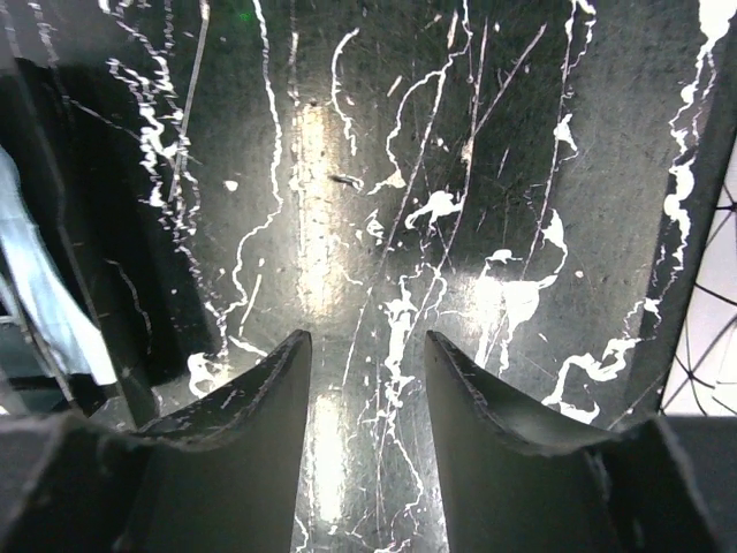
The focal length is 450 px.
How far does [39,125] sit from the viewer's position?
167mm

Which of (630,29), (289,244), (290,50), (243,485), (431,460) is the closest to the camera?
(243,485)

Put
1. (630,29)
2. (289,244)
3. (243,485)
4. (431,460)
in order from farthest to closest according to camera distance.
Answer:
(431,460), (289,244), (630,29), (243,485)

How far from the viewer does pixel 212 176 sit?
0.590ft

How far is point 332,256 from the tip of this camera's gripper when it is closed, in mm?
47

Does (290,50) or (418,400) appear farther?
(418,400)

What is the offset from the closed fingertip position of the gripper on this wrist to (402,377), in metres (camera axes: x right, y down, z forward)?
(0.015, 0.023, 0.052)

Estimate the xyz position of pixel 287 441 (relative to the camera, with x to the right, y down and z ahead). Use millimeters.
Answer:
(-21, 39, 109)

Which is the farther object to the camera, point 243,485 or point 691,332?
point 691,332

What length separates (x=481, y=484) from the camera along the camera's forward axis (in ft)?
0.262

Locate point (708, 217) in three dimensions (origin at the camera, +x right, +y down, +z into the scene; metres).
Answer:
(0.110, -0.021, 0.146)

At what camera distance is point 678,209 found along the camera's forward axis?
0.147m

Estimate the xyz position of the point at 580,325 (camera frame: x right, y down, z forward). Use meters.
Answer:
(0.080, 0.017, 0.172)

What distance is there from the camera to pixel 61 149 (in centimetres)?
17.8

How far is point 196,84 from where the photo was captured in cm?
16.5

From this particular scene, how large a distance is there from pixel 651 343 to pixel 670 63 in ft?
0.318

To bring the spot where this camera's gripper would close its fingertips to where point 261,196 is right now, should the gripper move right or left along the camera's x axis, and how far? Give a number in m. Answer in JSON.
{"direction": "left", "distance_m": 0.042}

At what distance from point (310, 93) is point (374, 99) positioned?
2.3 cm

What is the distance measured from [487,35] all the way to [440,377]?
0.343 feet

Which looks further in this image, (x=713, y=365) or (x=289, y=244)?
(x=289, y=244)

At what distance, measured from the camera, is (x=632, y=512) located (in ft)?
0.134

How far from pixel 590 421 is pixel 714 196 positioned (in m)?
0.100

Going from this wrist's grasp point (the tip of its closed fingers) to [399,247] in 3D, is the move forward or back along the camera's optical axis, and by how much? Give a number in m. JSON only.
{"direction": "forward", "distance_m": 0.026}

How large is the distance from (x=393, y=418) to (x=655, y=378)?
0.365ft

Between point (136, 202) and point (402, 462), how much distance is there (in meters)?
0.173

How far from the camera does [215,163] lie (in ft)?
0.580

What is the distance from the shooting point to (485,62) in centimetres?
14.2
